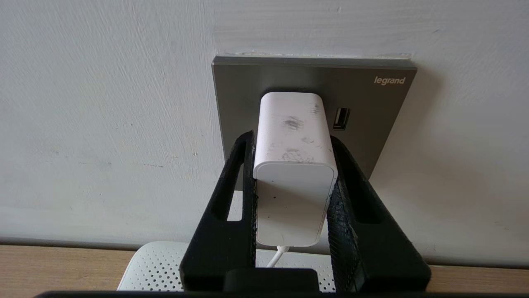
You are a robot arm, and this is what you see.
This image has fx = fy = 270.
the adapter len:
7.0 centimetres
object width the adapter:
3.0 centimetres
